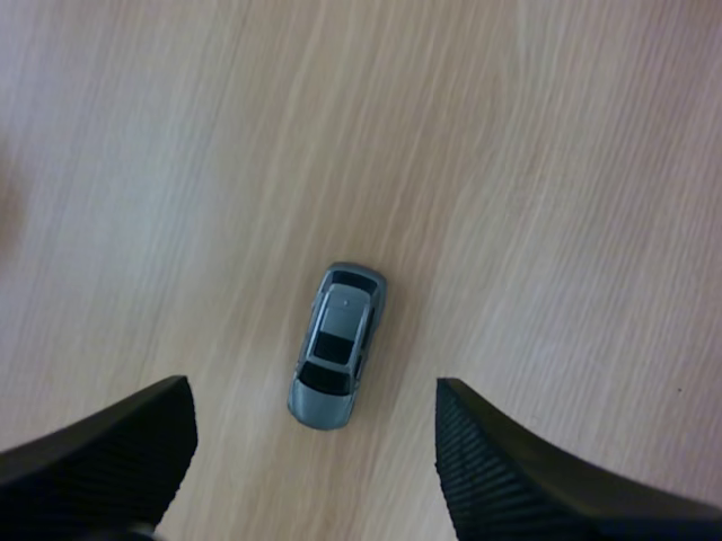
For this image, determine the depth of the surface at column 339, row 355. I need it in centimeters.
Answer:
Looks like 16.3cm.
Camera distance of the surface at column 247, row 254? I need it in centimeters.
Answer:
The depth is 18.1cm.
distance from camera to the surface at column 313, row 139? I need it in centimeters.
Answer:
That's 17.7cm.
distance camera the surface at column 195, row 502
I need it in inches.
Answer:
Looks like 7.5in.
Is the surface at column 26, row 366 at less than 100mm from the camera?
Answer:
No
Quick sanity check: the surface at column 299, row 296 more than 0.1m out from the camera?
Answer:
Yes
